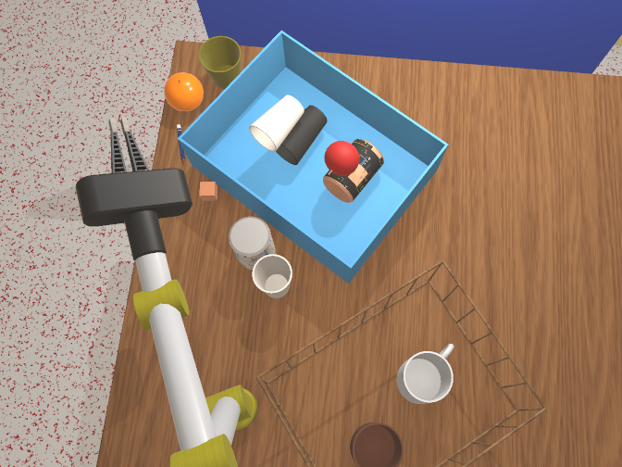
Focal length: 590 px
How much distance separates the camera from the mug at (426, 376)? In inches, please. 42.2 inches
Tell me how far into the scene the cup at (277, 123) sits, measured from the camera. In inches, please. 43.3 inches
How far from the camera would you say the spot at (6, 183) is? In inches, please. 81.0 inches
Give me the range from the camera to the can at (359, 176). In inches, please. 44.3 inches
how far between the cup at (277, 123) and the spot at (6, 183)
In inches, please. 53.5 inches
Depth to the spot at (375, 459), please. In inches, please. 40.6 inches
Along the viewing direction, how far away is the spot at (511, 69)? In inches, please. 49.8 inches
